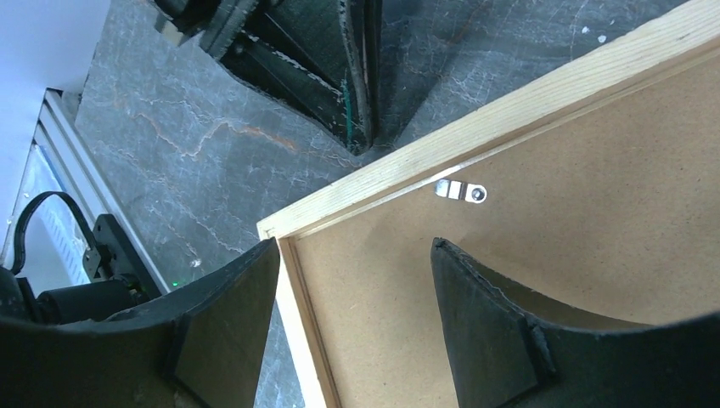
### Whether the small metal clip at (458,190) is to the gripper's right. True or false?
true

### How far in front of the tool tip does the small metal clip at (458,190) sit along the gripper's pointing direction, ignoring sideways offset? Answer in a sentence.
To be level with the small metal clip at (458,190), the gripper must still advance 27 millimetres.

